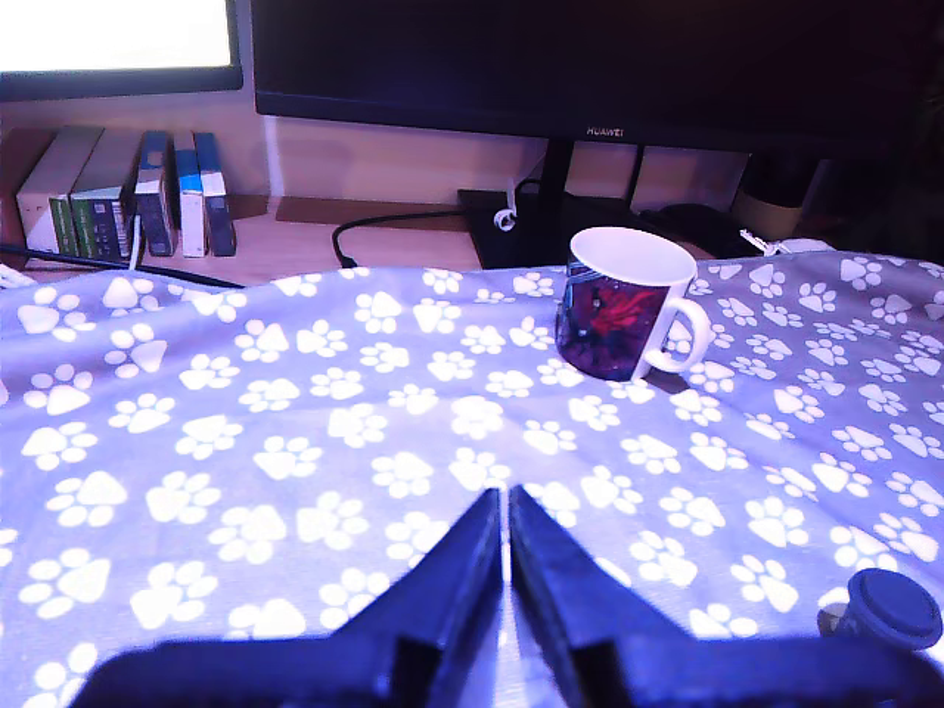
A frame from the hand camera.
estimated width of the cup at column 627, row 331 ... 0.08 meters
